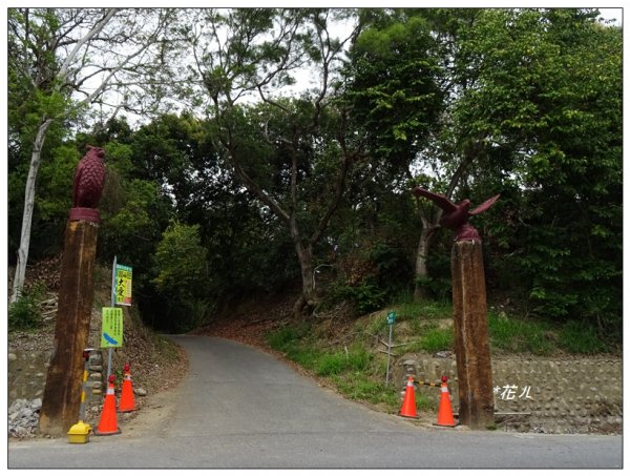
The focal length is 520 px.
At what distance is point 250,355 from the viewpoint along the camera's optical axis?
57.0 feet

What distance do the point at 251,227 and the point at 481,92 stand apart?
1683 cm

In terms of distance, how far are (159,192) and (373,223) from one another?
355 inches

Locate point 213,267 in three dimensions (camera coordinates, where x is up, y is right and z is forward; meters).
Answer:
(-1.65, -5.68, 29.11)

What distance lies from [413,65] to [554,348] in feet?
28.2

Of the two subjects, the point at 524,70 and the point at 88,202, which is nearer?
the point at 88,202

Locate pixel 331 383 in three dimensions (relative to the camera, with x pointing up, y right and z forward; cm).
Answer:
(-355, 40, 1273)

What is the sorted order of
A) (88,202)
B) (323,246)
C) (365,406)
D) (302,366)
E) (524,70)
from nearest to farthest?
(88,202) → (365,406) → (524,70) → (302,366) → (323,246)

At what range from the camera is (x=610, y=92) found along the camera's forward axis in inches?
501

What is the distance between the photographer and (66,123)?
15.2 m

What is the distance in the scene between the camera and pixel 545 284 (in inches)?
558

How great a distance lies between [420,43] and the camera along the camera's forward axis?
1538cm

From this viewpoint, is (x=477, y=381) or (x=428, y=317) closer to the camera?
(x=477, y=381)

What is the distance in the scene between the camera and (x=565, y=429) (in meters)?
10.7

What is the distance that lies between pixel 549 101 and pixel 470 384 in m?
7.68

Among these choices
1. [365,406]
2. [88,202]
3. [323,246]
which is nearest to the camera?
[88,202]

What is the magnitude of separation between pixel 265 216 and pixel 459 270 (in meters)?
19.1

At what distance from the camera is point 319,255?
74.7ft

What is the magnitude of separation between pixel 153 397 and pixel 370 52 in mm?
11199

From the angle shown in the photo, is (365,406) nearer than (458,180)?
Yes

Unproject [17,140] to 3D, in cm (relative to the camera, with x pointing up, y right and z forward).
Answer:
(284, -866, 1511)

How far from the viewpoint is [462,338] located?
856 centimetres

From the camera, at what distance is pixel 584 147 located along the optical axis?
1302 cm
